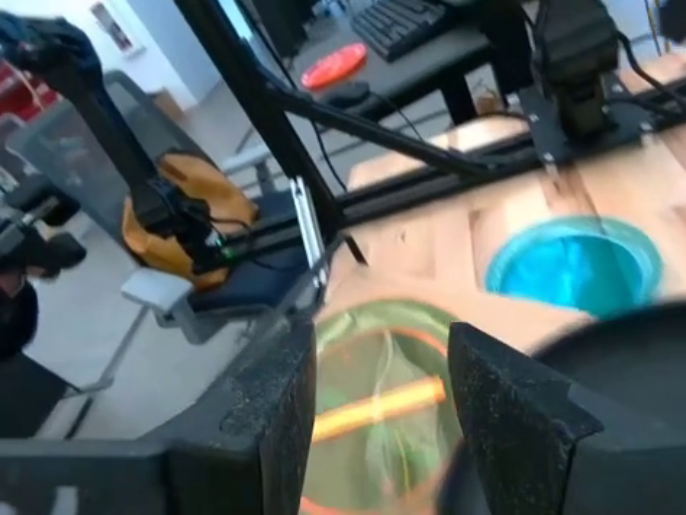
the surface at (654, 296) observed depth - 40.9 cm
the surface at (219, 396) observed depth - 7.0 cm
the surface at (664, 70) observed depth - 61.9 cm
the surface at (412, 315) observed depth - 29.5 cm
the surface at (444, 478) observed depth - 18.3 cm
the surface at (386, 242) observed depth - 64.0 cm
